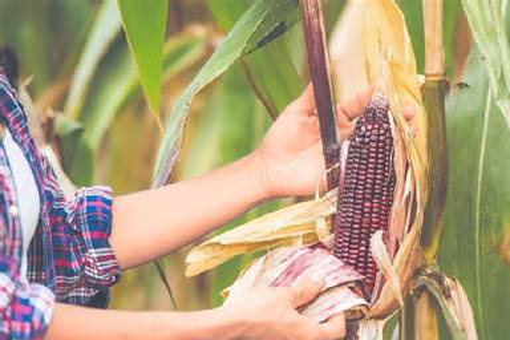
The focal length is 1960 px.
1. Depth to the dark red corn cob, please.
5.5 ft.
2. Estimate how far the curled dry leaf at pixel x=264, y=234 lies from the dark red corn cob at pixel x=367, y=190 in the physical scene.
0.4 ft.
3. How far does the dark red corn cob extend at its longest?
0.6 ft.
